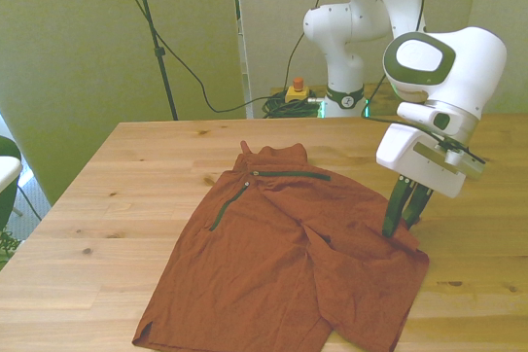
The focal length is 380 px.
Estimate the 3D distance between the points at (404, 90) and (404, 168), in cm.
14.7
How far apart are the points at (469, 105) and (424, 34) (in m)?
0.132
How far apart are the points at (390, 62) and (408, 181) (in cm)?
18.9
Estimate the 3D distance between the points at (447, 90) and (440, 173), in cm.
13.1
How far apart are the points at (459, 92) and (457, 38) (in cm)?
8.8
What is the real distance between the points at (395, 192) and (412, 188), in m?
0.027
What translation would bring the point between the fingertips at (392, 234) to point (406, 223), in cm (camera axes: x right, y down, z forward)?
2.4, -1.8, 0.2
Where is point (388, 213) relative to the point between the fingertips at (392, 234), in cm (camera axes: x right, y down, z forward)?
-1.0, -3.7, -1.3
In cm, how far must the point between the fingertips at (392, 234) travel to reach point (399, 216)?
4.1
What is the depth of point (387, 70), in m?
0.615
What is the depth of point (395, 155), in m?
0.537
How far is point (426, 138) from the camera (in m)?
0.557
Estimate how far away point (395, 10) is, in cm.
72.6
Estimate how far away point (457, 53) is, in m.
0.576
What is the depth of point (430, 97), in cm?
59.5
